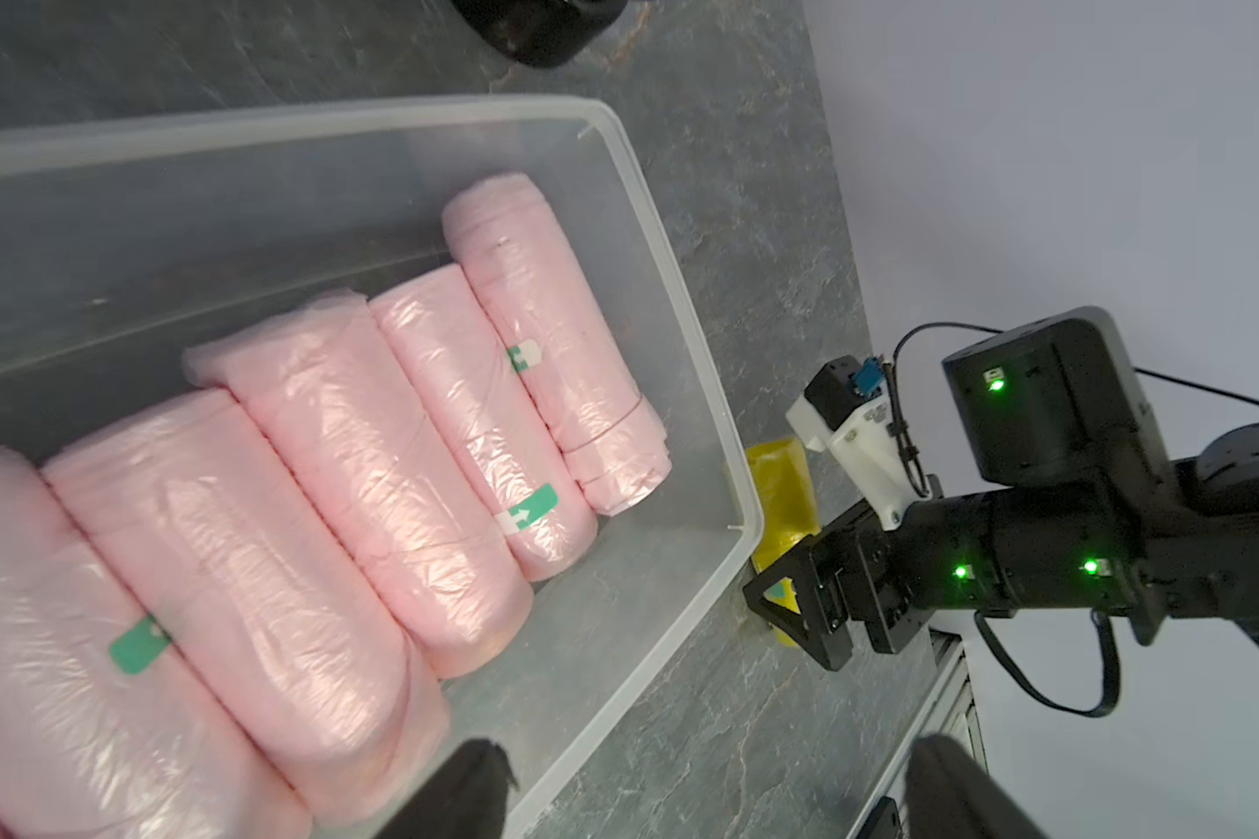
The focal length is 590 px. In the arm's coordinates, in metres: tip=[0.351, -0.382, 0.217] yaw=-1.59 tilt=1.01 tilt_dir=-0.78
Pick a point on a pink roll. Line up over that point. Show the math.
Pink roll: pixel (175, 486)
Going straight down, the gripper lands at: (361, 662)
Error right in the image ≈ -0.053 m
Error up in the image ≈ 0.050 m
Image right, in the arm's axes = (cos(yaw), sin(yaw)) = (cos(-1.59), sin(-1.59)) = (-0.019, -1.000)
Image up, in the arm's axes = (-sin(yaw), cos(yaw)) = (1.000, -0.019)
Move = error right × image right + error up × image up = -0.053 × (-0.019, -1.000) + 0.050 × (1.000, -0.019) = (0.051, 0.052) m
Target = tip + move = (0.351, -0.382) + (0.051, 0.052) = (0.402, -0.330) m
Distance to move = √(0.051² + 0.052²) = 0.073 m
Already lined up (within 0.02 m)? 0.073 ≥ 0.02, so no
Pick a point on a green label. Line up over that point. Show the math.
Green label: pixel (146, 641)
Going straight down, the gripper lands at: (361, 662)
Error right in the image ≈ -0.053 m
Error up in the image ≈ 0.012 m
Image right, in the arm's axes = (cos(yaw), sin(yaw)) = (cos(-1.59), sin(-1.59)) = (-0.019, -1.000)
Image up, in the arm's axes = (-sin(yaw), cos(yaw)) = (1.000, -0.019)
Move = error right × image right + error up × image up = -0.053 × (-0.019, -1.000) + 0.012 × (1.000, -0.019) = (0.013, 0.053) m
Target = tip + move = (0.351, -0.382) + (0.013, 0.053) = (0.364, -0.329) m
Distance to move = √(0.013² + 0.053²) = 0.055 m
Already lined up (within 0.02 m)? 0.055 ≥ 0.02, so no
